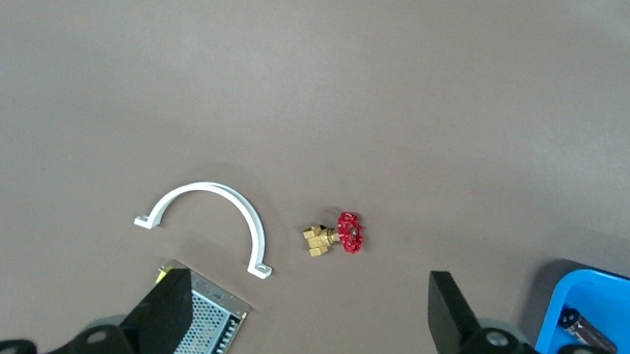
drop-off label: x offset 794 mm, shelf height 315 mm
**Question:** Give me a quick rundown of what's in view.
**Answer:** A curved white handle-like part and a brass valve with a red knob lie on a plain grey-beige surface. A perforated metal box is partly hidden behind the dark gripper finger at lower left. A blue bin with a dark cylindrical item in it sits in the lower right corner.

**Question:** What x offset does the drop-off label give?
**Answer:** The label gives an x offset of 794 mm.

**Question:** How far is the fingertip position from the red valve seen at <337, 236> (cm)?
**Answer:** 35.3

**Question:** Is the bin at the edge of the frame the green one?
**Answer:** No, the bin is blue.

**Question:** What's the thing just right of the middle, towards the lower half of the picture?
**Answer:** It's a small brass valve with a red round handle.

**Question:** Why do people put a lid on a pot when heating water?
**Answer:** A lid keeps heat and steam in, so the water boils sooner.

